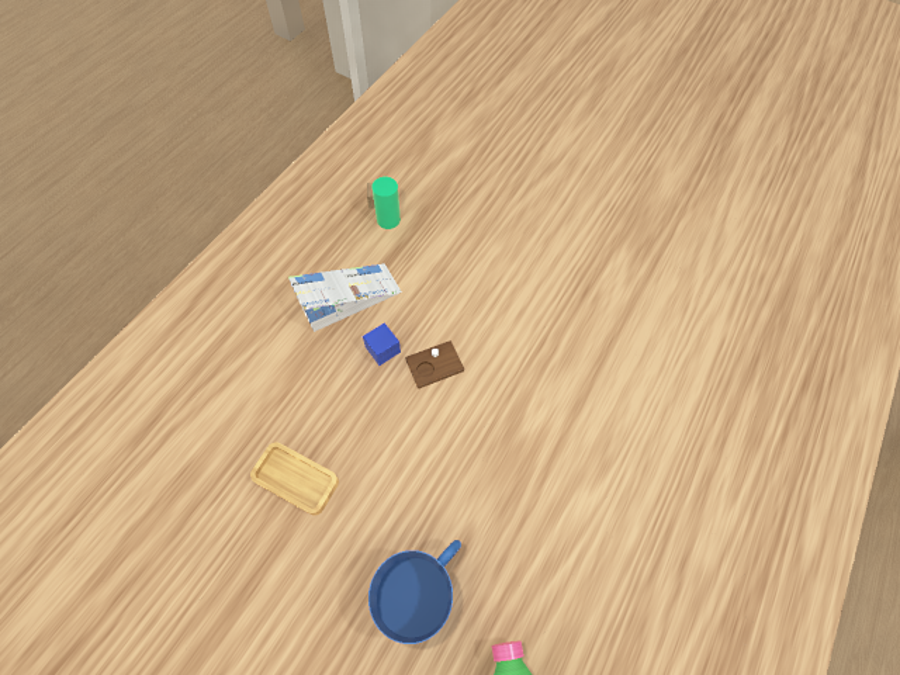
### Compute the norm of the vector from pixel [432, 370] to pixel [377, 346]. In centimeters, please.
7.8

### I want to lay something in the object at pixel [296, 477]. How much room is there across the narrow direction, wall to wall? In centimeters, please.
4.0

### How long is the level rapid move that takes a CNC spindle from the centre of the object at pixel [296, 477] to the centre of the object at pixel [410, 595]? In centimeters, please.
18.6

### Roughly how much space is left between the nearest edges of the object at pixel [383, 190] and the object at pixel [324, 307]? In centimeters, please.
6.1

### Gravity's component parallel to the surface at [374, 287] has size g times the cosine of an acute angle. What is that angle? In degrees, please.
65

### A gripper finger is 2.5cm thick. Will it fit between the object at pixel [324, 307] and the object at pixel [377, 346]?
Yes

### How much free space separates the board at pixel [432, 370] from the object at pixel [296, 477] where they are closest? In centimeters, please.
14.4

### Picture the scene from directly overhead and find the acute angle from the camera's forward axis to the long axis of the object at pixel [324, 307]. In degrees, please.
57

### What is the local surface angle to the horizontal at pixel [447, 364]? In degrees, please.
1

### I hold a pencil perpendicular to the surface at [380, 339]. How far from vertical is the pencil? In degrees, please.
0

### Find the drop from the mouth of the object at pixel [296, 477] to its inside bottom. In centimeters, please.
1.0

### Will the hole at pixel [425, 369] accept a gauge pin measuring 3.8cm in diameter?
No

